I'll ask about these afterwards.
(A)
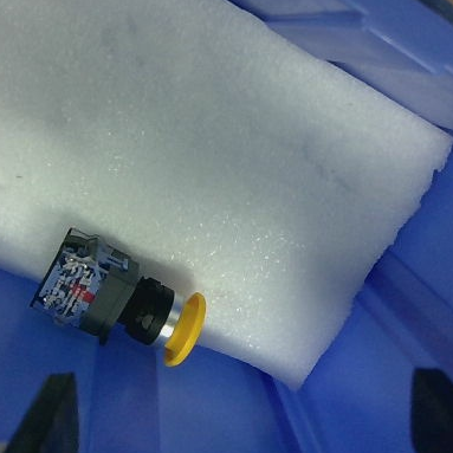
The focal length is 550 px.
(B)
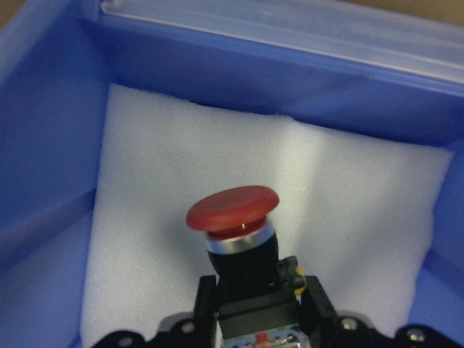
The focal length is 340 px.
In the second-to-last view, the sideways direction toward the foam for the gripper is left.
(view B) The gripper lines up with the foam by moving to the right.
